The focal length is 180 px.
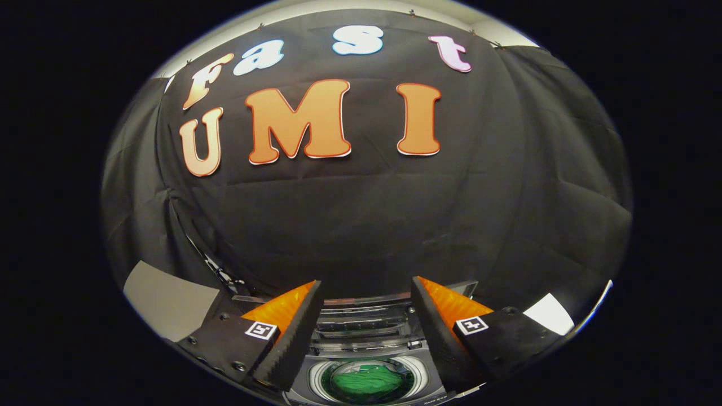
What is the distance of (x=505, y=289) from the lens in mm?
761

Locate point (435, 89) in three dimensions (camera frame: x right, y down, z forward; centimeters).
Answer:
(25.8, -50.9, 49.8)

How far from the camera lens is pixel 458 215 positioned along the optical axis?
69.1 centimetres

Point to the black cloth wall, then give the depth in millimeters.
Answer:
(366, 214), 669 millimeters

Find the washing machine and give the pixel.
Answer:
(366, 338)

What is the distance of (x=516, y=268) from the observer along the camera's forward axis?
69.7 centimetres

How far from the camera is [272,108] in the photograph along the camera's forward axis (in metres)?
0.492

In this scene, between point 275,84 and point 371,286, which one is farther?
point 371,286

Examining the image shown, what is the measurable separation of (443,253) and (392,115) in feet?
2.244

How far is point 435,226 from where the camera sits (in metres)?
0.706

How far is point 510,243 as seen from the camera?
708 mm

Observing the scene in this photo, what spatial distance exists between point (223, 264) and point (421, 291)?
124.3cm

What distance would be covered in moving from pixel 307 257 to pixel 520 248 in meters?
1.041

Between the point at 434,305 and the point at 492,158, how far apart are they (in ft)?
2.461

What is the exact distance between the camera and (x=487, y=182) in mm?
629

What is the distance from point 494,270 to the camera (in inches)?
31.51

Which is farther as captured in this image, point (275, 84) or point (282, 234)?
point (282, 234)

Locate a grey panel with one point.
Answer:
[166, 301]

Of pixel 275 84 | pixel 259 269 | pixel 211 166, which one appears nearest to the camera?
pixel 275 84

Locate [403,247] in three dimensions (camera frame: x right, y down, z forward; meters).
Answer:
(0.159, 0.177, 0.743)
